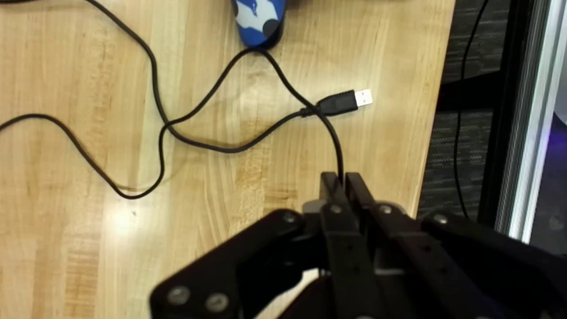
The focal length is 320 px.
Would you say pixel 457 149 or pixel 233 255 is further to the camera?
pixel 457 149

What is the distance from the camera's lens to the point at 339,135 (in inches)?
10.67

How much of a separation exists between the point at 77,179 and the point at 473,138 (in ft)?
4.416

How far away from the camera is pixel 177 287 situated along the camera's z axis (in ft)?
0.279

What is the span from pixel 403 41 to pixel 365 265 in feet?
0.743

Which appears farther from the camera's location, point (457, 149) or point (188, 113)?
point (457, 149)

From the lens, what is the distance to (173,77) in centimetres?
26.4

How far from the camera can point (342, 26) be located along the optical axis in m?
0.261

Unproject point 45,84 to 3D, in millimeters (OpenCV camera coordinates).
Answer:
(-193, -61, 263)

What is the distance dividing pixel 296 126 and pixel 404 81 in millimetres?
96

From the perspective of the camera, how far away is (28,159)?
270 mm

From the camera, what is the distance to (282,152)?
0.272 metres

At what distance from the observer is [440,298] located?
0.075 metres

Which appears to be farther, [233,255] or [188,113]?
[188,113]

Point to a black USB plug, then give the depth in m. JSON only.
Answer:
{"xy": [339, 104], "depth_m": 0.262}

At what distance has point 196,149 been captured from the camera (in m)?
0.270

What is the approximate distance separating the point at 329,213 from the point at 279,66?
172 millimetres

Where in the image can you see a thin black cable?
(333,134)

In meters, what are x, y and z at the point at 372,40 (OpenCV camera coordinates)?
(0.072, -0.096, 0.263)
